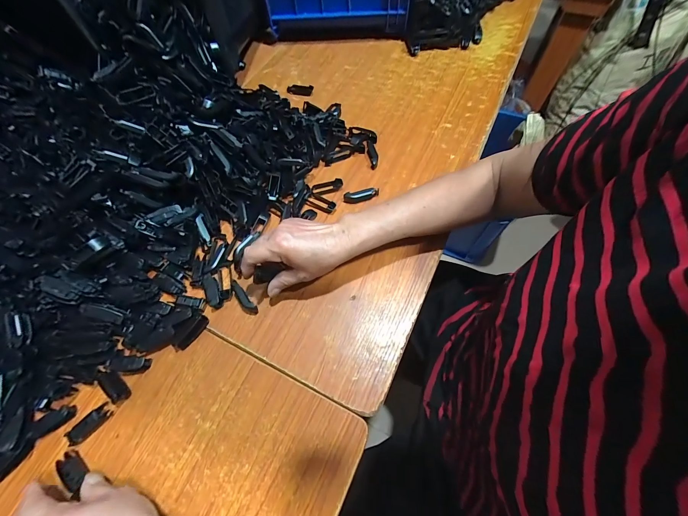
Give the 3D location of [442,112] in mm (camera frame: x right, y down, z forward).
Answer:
(183, -272, 540)

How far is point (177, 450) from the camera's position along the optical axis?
1.065 feet

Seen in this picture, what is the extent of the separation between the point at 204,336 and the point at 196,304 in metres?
0.04

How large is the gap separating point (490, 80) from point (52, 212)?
0.74 meters

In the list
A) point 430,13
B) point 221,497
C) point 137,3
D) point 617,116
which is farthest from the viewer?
point 430,13

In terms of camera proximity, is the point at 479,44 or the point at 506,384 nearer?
the point at 506,384

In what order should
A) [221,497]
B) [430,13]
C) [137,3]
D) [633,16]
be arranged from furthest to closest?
[633,16] → [430,13] → [137,3] → [221,497]

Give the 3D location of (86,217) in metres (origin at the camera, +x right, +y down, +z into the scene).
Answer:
(-0.333, -0.053, 0.375)

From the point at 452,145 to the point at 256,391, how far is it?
48.3 cm

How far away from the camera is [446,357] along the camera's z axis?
0.45m

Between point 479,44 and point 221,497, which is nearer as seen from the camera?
point 221,497

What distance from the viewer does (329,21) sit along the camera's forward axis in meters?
0.62

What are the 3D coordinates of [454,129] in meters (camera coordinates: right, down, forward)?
(0.196, -0.228, 0.515)

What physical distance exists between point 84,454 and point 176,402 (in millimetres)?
107

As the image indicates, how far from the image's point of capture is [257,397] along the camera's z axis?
1.131 feet

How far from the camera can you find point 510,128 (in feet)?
2.87

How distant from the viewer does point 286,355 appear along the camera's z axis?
36.2cm

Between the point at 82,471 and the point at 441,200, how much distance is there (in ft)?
1.66

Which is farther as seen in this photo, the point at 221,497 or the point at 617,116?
the point at 221,497

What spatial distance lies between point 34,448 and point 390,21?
0.89 m

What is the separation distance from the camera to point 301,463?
31.3cm

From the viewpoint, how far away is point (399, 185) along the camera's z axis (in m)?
0.47

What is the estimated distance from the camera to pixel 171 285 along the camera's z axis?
0.40m
